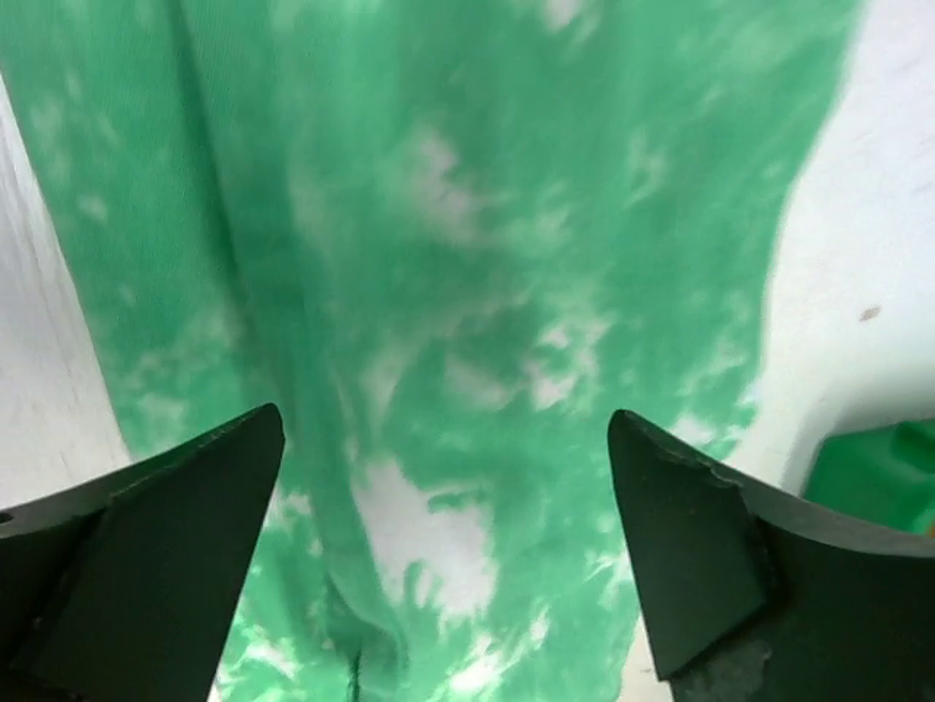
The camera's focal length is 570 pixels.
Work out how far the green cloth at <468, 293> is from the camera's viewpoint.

about 19.7 cm

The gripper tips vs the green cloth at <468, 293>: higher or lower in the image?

lower

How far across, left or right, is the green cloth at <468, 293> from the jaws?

right: 0.6 cm

